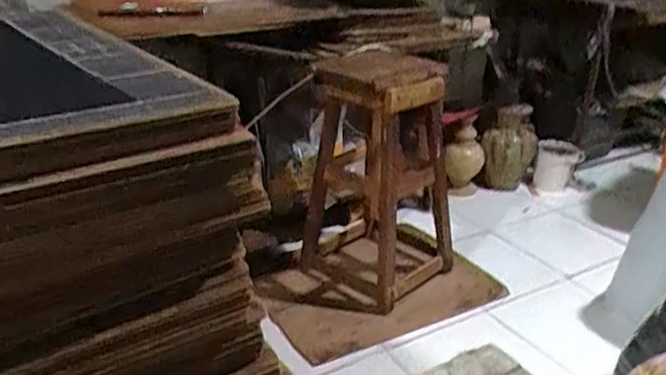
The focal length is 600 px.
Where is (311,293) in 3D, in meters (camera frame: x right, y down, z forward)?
(-0.071, 0.353, 2.010)

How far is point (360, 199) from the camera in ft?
7.142

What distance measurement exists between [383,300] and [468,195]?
0.851 m

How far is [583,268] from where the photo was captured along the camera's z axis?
6.570ft

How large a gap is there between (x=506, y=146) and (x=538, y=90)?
0.282 m

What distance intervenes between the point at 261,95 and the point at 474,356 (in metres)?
1.319

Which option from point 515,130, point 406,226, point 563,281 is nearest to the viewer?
point 563,281

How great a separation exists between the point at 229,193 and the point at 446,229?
1.480 meters

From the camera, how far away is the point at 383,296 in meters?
1.848

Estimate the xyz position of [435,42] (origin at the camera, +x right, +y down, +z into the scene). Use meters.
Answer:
(0.343, -0.486, 2.028)

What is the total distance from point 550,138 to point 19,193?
2.454 m

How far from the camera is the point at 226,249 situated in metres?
0.663

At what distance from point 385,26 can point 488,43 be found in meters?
0.585

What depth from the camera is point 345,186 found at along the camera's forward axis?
6.895 ft

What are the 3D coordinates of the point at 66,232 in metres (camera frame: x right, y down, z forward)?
(-0.238, 0.040, 0.541)

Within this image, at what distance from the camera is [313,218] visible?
6.918 feet

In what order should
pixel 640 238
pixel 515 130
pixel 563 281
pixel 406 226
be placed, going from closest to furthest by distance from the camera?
pixel 640 238, pixel 563 281, pixel 406 226, pixel 515 130

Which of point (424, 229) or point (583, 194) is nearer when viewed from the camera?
point (424, 229)

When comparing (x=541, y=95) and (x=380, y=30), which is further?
(x=541, y=95)

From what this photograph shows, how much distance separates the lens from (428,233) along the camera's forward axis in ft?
7.399

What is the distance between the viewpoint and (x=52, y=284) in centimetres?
55.3

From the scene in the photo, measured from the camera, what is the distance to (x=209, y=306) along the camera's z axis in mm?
648

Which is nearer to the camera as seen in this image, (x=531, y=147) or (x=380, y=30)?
(x=380, y=30)
